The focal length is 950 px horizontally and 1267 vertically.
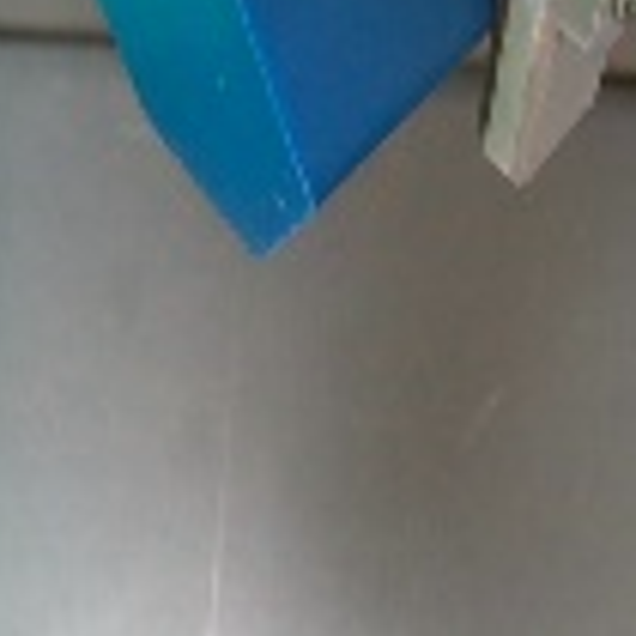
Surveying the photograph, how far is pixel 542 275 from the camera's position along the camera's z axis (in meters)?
0.290

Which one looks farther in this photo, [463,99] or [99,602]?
[463,99]

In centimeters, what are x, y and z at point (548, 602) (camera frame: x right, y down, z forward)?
(6.1, 5.5, 25.6)

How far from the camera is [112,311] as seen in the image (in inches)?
11.30

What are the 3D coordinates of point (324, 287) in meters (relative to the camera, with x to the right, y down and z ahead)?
(0.002, -0.007, 0.289)

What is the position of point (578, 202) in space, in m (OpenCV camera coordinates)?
(0.083, -0.028, 0.298)

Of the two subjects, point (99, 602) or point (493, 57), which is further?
point (99, 602)

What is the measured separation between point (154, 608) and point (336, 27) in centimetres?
16.9

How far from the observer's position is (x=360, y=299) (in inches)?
11.33

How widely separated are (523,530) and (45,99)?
0.184 meters

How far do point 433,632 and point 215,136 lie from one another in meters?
0.150

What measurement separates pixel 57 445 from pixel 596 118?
186 mm

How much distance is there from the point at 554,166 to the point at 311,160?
0.654 ft

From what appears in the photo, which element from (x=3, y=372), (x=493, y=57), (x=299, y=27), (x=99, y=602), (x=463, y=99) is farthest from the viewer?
(x=463, y=99)

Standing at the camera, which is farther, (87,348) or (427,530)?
(87,348)

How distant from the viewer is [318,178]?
0.404 feet

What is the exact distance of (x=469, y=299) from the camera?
0.943ft

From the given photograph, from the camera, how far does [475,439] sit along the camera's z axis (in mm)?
272

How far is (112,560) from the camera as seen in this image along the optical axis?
10.29 inches

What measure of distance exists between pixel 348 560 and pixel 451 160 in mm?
103

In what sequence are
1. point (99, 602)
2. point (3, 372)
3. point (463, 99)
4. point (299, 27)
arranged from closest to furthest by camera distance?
point (299, 27), point (99, 602), point (3, 372), point (463, 99)

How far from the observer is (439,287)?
0.948ft

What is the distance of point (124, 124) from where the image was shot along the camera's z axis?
31.2cm
